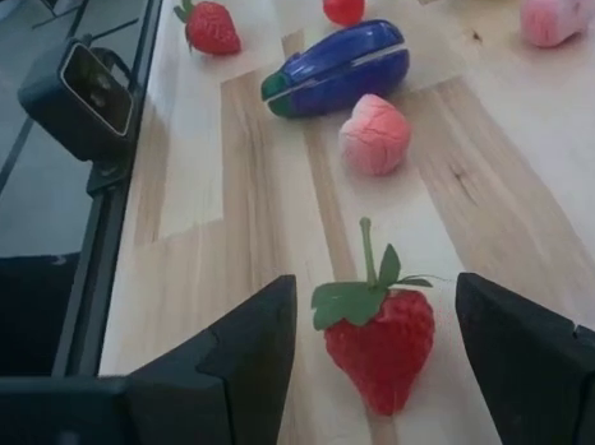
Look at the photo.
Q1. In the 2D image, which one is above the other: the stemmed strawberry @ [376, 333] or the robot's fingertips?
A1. The robot's fingertips appear above the stemmed strawberry @ [376, 333] in the 2D image.

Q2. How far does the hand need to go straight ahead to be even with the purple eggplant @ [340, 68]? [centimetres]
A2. 10.4 centimetres from the fingertips.

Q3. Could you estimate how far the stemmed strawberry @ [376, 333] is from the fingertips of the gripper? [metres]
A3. roughly 0.012 metres

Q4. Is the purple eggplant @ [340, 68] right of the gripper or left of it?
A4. The purple eggplant @ [340, 68]? left.

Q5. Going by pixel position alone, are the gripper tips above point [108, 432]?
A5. Yes.

